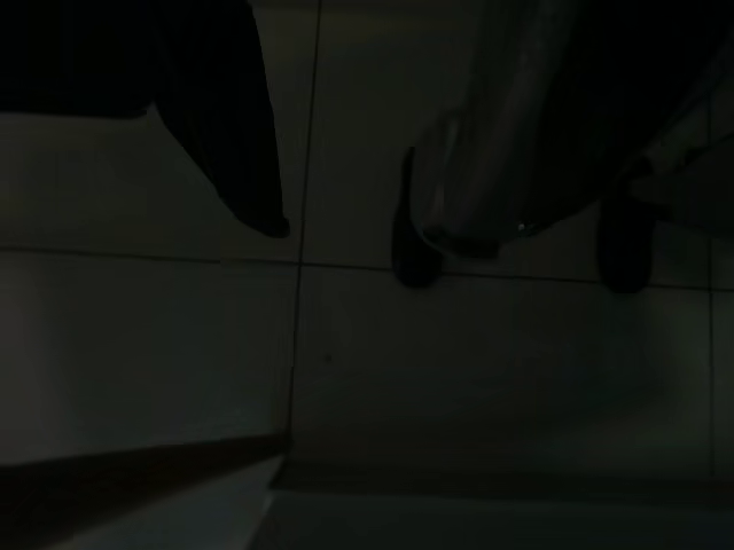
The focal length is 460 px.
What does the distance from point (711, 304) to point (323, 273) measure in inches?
20.32

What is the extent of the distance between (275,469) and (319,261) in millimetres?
275

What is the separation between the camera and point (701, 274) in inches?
23.18

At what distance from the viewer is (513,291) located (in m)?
0.600

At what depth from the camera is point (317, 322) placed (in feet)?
1.983

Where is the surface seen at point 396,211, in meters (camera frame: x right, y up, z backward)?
(0.038, 0.095, -0.607)

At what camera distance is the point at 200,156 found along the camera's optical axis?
7.8cm

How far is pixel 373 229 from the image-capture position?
1.995ft

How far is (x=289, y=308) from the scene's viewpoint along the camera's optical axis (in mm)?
601

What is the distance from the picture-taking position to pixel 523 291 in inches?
23.62

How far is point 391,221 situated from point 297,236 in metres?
0.127

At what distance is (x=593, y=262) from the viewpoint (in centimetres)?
59.1

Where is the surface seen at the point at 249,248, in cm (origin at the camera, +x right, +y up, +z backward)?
(-15.7, 4.6, -60.5)

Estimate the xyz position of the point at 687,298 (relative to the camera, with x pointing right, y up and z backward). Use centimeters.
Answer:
(42.5, -2.1, -59.7)

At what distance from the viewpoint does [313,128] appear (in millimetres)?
615

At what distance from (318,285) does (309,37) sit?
1.103 ft

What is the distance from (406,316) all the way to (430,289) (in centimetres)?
4.8

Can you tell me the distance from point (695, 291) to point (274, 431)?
58.5 centimetres
